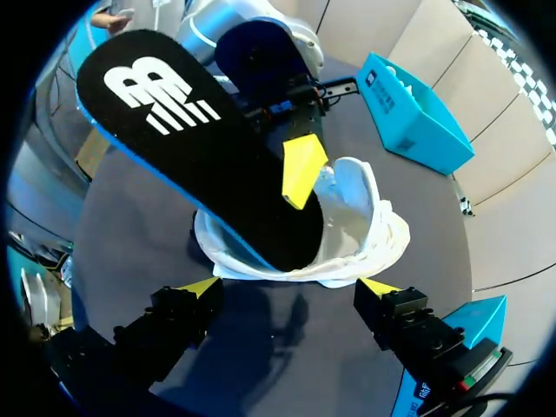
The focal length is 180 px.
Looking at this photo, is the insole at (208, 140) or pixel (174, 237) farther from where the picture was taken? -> Pixel (174, 237) is further away.
